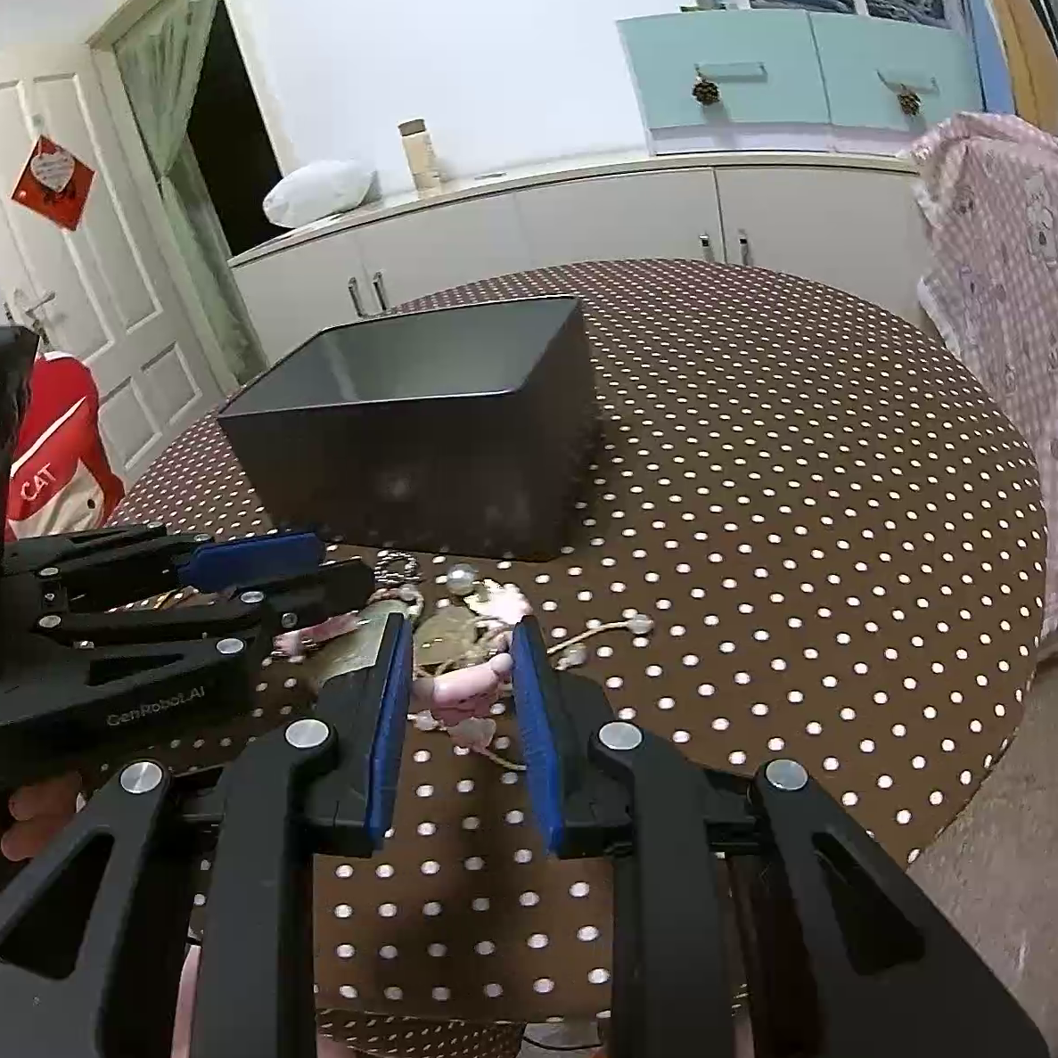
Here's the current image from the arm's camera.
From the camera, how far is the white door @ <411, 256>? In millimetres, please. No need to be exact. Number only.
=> 1067
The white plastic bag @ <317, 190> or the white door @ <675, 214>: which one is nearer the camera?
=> white door
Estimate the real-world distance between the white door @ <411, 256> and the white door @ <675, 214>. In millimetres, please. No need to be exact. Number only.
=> 535
